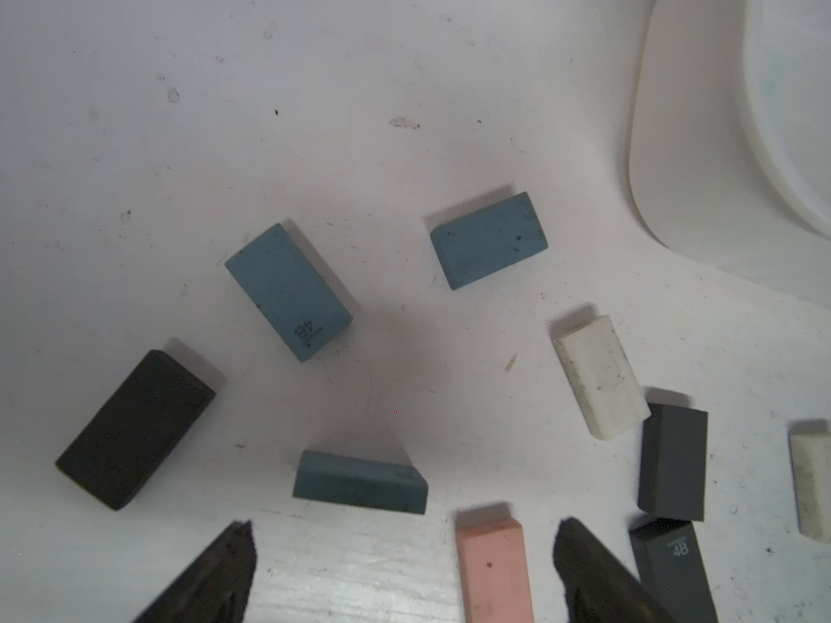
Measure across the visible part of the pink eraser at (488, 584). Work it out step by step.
Real size ≈ 2.7 cm
Endpoints: (461, 588), (529, 580)
Size in pixels = sqrt((529 - 461)^2 + (588 - 580)^2) = 68 px
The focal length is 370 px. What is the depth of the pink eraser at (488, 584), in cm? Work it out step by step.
Distance = focal length * real size / size in pixels = 370 * 2.7 / 68 = 14.7 cm
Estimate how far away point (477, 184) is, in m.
0.164
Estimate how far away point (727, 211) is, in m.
0.135
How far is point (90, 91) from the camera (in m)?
0.140
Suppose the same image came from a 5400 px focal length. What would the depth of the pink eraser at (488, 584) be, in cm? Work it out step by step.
Distance = focal length * real size / size in pixels = 5400 * 2.7 / 68 = 214.4 cm
